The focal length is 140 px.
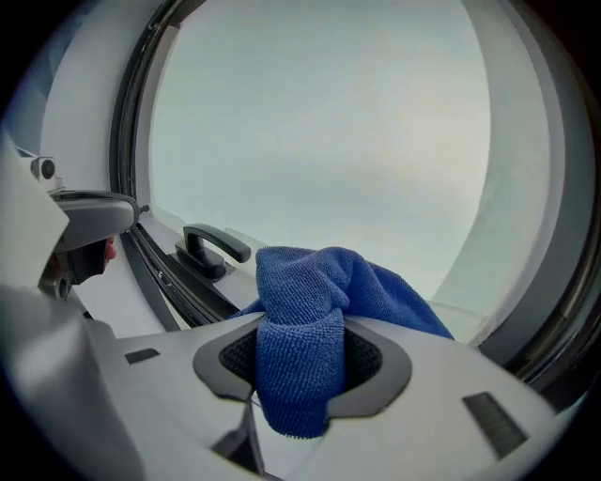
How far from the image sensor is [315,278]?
8.7 cm

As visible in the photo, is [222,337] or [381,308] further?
[381,308]

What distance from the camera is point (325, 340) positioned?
62 millimetres

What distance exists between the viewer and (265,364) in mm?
59

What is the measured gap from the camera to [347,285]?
0.096 m

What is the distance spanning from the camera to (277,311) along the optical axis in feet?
0.241

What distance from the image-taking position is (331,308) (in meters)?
0.080

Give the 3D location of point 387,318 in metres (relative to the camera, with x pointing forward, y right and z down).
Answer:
(0.082, 0.059, 0.054)

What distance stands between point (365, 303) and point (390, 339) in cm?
3.4

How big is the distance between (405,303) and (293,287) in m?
0.089

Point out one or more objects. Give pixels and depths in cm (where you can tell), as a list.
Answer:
- blue cloth (315, 319): 7.1 cm
- black window handle (225, 240)

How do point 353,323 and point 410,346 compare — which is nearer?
point 410,346

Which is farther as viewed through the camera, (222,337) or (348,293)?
(348,293)

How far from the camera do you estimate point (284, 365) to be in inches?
2.23

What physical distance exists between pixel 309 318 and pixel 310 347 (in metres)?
0.015

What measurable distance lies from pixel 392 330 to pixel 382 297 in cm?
2.9

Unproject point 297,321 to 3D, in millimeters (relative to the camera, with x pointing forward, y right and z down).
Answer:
(70, -2, 44)

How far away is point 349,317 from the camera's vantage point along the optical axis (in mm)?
84
